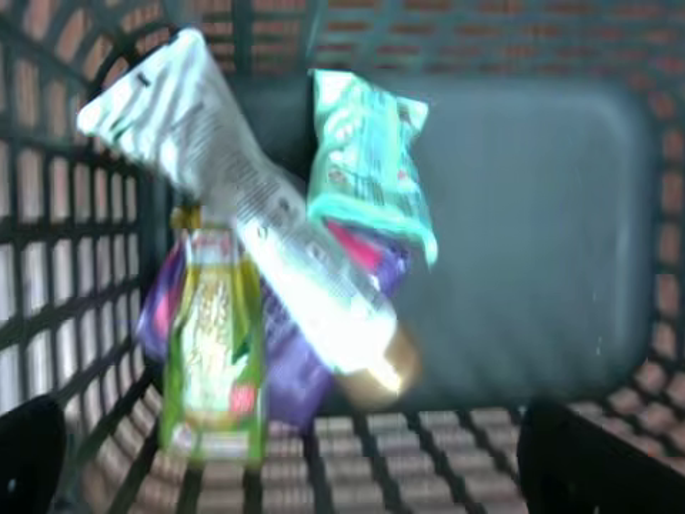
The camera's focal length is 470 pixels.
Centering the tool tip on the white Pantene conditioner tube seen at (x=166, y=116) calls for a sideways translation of 7.0 centimeters to the left.
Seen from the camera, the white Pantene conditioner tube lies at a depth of 27.5 centimeters.
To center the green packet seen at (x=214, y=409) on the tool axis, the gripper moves 4.2 centimeters to the left and 13.3 centimeters down.
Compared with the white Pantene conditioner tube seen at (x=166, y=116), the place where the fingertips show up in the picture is lower.
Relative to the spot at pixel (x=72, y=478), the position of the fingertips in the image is higher.
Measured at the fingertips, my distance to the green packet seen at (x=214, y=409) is 19.7 centimeters.
